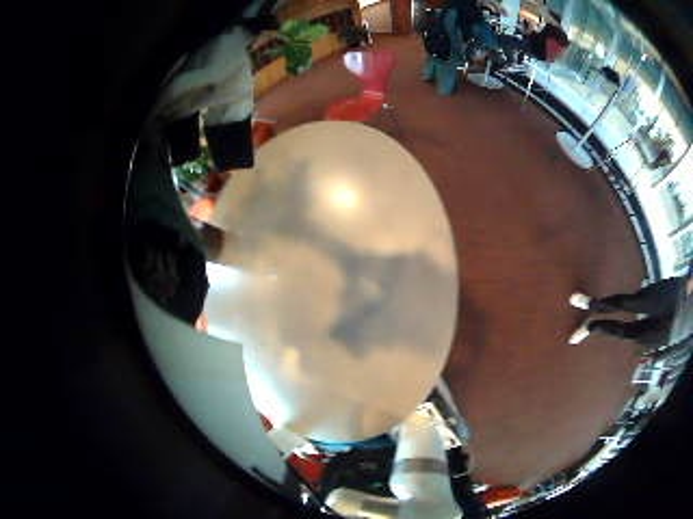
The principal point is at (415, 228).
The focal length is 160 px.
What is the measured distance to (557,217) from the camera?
1086 millimetres

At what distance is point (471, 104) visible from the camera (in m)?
1.593

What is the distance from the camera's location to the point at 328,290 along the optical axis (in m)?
0.251

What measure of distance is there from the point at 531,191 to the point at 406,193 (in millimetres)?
1343

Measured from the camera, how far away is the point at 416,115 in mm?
1512

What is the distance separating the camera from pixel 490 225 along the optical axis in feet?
3.584

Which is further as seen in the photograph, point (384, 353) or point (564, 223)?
point (564, 223)

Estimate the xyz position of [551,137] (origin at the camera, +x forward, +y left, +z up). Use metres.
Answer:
(1.423, -1.638, 1.109)

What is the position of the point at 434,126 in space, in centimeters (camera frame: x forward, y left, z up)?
(144.3, -18.0, 101.4)

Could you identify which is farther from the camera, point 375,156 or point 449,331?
point 375,156

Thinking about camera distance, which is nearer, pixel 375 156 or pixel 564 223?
pixel 375 156

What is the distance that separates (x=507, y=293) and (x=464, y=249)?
0.416 m

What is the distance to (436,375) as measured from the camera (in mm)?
200

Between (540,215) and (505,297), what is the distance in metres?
0.712

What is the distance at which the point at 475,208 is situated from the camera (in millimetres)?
1138

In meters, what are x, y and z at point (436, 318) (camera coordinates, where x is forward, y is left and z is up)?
(0.232, -0.032, -0.141)

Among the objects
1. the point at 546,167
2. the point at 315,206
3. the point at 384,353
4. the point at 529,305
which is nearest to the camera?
the point at 384,353

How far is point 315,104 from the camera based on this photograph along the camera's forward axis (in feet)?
5.615

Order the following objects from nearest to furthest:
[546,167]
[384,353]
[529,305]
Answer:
[384,353] < [529,305] < [546,167]

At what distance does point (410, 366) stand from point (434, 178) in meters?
1.201

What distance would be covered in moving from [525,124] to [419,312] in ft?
7.433

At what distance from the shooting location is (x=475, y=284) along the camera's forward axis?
97.5 cm

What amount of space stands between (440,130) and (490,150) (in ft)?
1.673
